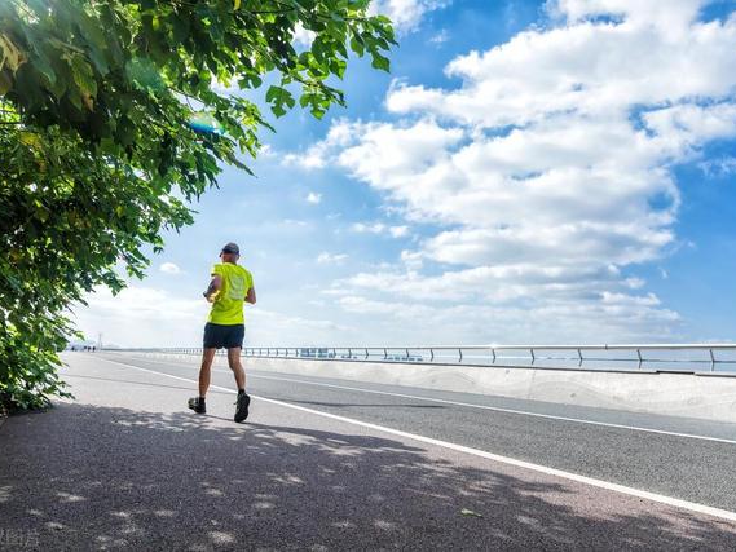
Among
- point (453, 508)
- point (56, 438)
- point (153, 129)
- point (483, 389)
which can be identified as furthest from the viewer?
point (483, 389)

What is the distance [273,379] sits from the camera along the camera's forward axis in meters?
19.2

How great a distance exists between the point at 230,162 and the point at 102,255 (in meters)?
2.44

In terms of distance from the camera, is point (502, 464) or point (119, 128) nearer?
point (119, 128)

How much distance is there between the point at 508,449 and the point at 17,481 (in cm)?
426

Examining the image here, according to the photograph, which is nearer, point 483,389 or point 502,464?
point 502,464

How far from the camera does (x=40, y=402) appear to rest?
7890 mm

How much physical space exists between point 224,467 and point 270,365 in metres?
31.0

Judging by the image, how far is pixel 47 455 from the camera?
4934 millimetres

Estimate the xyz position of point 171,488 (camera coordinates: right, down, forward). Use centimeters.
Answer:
(-130, 140, 399)

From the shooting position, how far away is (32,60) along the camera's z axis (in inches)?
89.5

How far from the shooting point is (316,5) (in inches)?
151

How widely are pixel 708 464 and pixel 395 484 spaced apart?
3283mm

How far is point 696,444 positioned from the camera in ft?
22.6

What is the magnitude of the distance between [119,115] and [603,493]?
4.17 metres

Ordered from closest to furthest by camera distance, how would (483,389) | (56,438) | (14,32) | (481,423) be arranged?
(14,32), (56,438), (481,423), (483,389)

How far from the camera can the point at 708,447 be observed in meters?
6.62

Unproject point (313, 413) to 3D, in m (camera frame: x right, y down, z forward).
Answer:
(-0.79, 2.00, 8.77)

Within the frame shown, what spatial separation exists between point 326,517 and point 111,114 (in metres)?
2.73

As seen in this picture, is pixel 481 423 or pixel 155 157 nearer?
pixel 155 157

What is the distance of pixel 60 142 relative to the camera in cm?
509

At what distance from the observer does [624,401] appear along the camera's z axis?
12.3 meters

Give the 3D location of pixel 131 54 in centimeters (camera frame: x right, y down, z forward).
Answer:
(-124, -116, 318)
